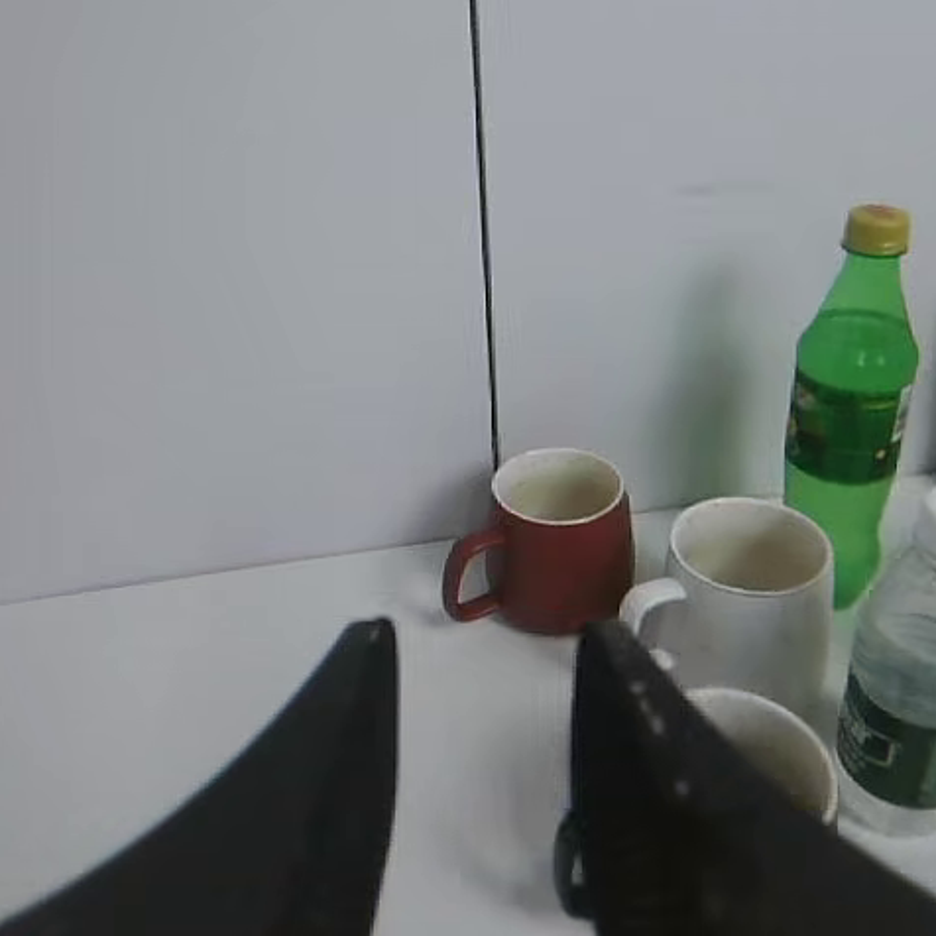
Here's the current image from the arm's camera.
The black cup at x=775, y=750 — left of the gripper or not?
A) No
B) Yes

A) No

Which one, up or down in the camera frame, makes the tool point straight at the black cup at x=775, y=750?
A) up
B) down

B) down

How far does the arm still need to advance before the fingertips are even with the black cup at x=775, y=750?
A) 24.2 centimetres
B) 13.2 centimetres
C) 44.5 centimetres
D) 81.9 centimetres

A) 24.2 centimetres

